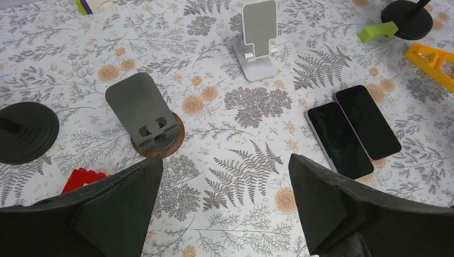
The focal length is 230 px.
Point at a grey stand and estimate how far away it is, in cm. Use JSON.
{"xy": [147, 115], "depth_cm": 33.2}
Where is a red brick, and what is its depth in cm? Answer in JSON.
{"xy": [80, 179], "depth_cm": 34.6}
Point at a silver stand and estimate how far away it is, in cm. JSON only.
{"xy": [258, 43], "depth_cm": 41.6}
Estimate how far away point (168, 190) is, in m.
0.38
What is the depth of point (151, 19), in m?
0.51
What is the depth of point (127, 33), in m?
0.49
